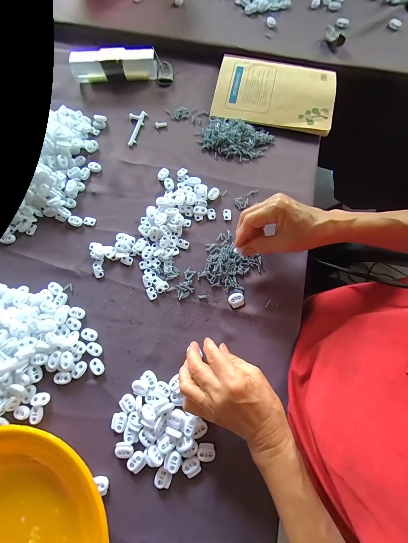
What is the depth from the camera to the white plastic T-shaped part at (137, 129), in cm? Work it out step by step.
Opposite edges: (131, 113), (130, 147)
True span across the view ≈ 6.2 cm
Apparent span = √((131 − 130)² + (147 − 113)²) = 34 px
Focal length ≈ 240 px
Depth = focal length × true span ÷ apparent span = 240 × 6.2 ÷ 34 = 43.8 cm
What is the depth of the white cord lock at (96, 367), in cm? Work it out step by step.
Opposite edges: (96, 358), (96, 376)
True span across the view ≈ 2.4 cm
Apparent span = 376 − 358 = 18 px
Depth = focal length × true span ÷ apparent span = 240 × 2.4 ÷ 18 = 32.0 cm
